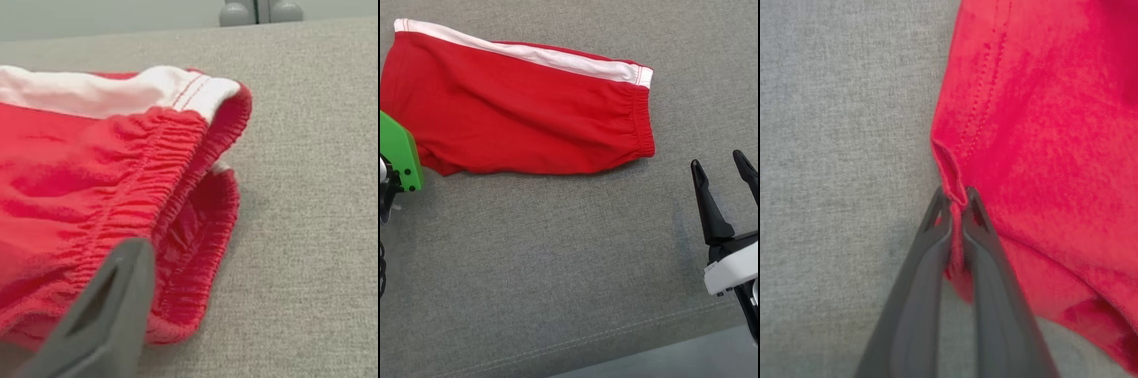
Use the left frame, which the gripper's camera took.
the camera and pixel (115,38) more than 40 inches apart? Return a boolean.
False
distance camera pixel (219,189)
9.4 inches
What is the direct line distance between pixel (115,38) and pixel (248,57)?
4.6 inches
Give me the direct distance from pixel (64,195) to pixel (149,193).
1.2 inches
